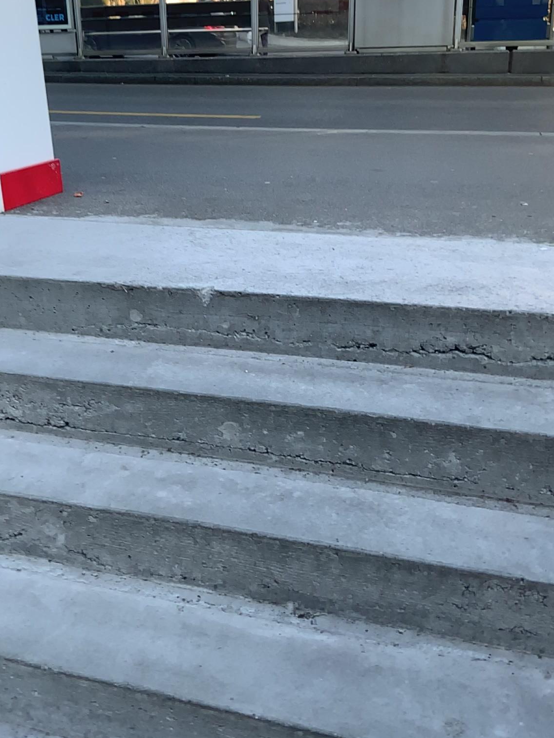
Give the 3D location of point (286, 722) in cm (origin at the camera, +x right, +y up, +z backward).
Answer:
(2, -62, -142)

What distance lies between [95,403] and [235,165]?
2087 mm

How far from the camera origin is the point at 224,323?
2071 mm

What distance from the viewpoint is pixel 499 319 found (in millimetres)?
1912

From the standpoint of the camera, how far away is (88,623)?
5.26 ft

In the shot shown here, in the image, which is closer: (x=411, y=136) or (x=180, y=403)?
(x=180, y=403)

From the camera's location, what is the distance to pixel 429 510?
5.51ft

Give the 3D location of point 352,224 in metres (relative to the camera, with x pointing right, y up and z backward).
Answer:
(0.26, 0.50, -2.69)

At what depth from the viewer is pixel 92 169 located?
366 cm

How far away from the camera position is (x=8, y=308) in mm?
2237

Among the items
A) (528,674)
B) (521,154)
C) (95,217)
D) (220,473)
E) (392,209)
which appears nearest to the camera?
(528,674)

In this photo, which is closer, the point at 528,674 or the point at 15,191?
the point at 528,674

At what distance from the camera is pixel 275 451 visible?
72.3 inches

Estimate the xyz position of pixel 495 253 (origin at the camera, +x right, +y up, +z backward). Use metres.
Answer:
(0.64, 0.34, -2.27)

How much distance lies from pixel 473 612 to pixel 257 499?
490mm

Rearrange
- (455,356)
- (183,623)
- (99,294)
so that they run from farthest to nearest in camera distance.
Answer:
1. (99,294)
2. (455,356)
3. (183,623)

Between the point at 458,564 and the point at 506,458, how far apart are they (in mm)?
303

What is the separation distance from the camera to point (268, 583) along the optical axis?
1652 millimetres

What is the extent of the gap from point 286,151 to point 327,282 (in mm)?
2280

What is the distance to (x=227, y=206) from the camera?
9.60ft

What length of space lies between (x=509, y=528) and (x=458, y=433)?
24 cm

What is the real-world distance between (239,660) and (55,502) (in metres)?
0.54

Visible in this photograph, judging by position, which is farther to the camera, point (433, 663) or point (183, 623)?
point (183, 623)
